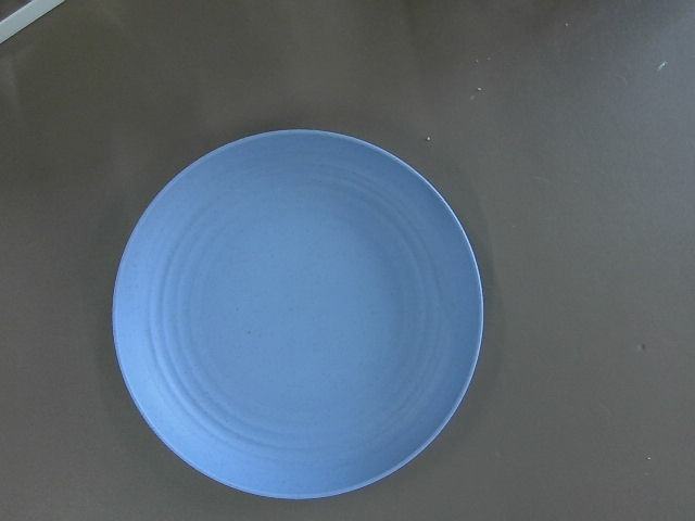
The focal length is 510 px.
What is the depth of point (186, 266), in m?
0.32
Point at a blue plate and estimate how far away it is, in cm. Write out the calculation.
Pixel: (299, 314)
Edges: (113, 314), (482, 314)
Span in the image = 482 - 113 = 369 px
Actual span ≈ 23.0 cm
Depth = focal length · actual span / span in the image = 510 · 23.0 / 369 = 31.8 cm
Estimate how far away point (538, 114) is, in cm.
34.5
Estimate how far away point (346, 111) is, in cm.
33.8
